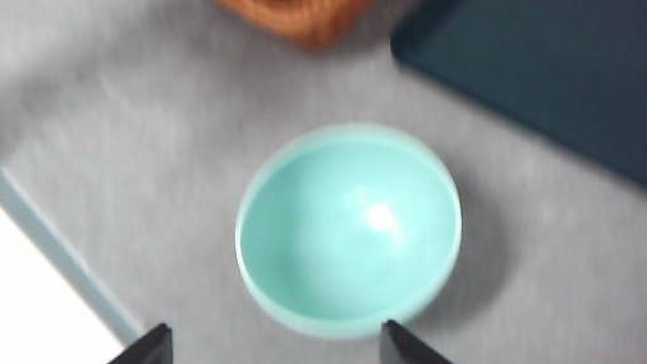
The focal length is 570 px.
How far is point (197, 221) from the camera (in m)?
0.40
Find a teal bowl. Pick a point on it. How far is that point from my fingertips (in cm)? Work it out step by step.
Where the fingertips would meet: pixel (278, 340), depth ≈ 12.3 cm
Teal bowl: pixel (349, 224), depth ≈ 35.6 cm
Ahead = object depth - fingertip depth = 35.6 - 12.3 = 23.3 cm
Right of the fingertips ≈ 4.6 cm
Down from the fingertips ≈ -1.6 cm
Distance = √(ahead² + right² + down²) = √(23.3² + 4.6² + (-1.6)²) = 23.8 cm
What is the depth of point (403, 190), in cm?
32.9
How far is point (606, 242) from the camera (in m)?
0.31
